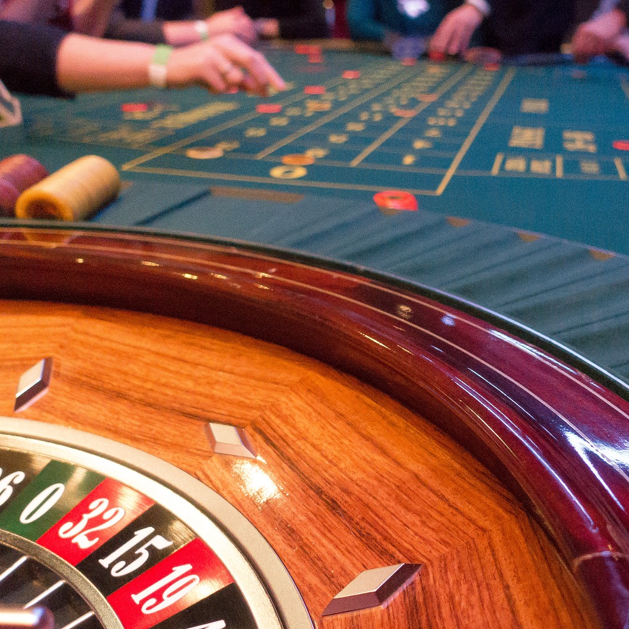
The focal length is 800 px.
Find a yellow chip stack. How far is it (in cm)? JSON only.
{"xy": [71, 192], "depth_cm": 49.1}
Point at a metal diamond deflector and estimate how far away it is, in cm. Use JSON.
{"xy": [372, 589], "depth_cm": 26.8}
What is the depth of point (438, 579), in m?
0.271
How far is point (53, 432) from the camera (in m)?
0.336
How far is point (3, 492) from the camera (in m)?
0.324
